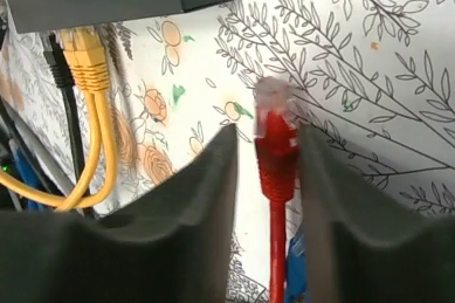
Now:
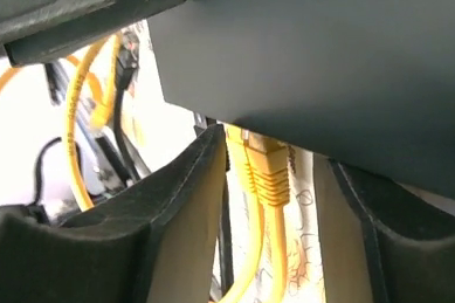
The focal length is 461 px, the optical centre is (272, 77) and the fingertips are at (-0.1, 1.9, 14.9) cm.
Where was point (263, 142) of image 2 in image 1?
[83, 41]
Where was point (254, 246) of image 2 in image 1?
[92, 136]
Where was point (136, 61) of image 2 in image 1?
[5, 23]
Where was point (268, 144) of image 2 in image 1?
[87, 42]
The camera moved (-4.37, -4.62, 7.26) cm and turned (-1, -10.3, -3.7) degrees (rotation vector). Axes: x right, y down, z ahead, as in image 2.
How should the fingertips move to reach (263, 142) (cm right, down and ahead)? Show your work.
In image 1: (83, 41)
Lens distortion: small
With the camera's turn undone = (83, 41) rotated by (1, 10.3, 3.7) degrees = (177, 26)
Parallax in y = 26 - 142 = -116 px
Pixels from centre = 26 - 77 = -51 px
Depth = (focal length * move down - pixels from centre * move ahead) / parallax = (461 * (-4.62) - (-51) * 7.26) / (-116) = (-2129.82 - (-370.26)) / (-116) = -1759.56 / (-116) = 15.2 cm
Right of the camera = (x - centre x) * depth / focal length = (263 - 272) * 15.2 / 461 = -0.3 cm
Down from the camera = (y - centre y) * depth / focal length = (142 - 77) * 15.2 / 461 = 2.1 cm
Offset = (right, down, depth) - fingertips = (-0.3, 2.1, 15.2) - (-0.1, 1.9, 14.9) = (-0.2, 0.2, 0.3) cm
Would closing now pinch that exact spot? yes
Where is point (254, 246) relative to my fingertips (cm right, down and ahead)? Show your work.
In image 1: (92, 136)
Lens distortion: small
With the camera's turn undone = (92, 136) rotated by (1, 10.3, 3.7) degrees = (179, 116)
Parallax in y = 116 - 246 = -130 px
Pixels from centre = 116 - 77 = 39 px
Depth = (focal length * move down - pixels from centre * move ahead) / parallax = (461 * (-4.62) - 39 * 7.26) / (-130) = (-2129.82 - 283.14) / (-130) = -2412.96 / (-130) = 18.6 cm
Right of the camera = (x - centre x) * depth / focal length = (254 - 272) * 18.6 / 461 = -0.7 cm
Down from the camera = (y - centre y) * depth / focal length = (246 - 77) * 18.6 / 461 = 6.8 cm
Offset = (right, down, depth) - fingertips = (-0.7, 6.8, 18.6) - (-0.1, 1.9, 14.9) = (-0.6, 4.9, 3.7) cm
Would closing now pinch that exact spot? no
